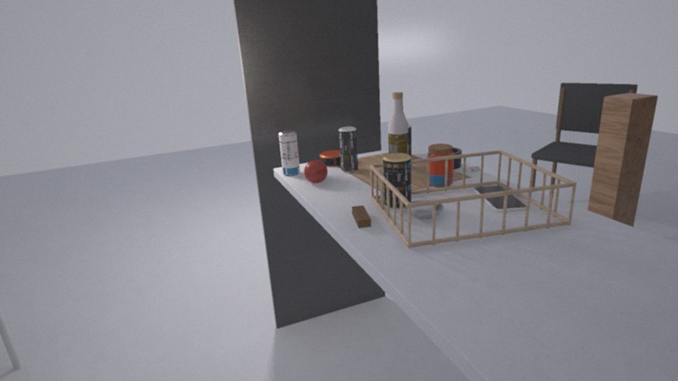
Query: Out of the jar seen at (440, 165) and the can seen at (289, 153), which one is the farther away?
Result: The farther one is the can.
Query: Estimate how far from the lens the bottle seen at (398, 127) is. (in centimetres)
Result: 124.5 centimeters from the camera.
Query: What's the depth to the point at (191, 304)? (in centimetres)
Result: It's 213.8 centimeters away.
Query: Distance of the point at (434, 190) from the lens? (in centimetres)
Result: That's 110.2 centimeters.
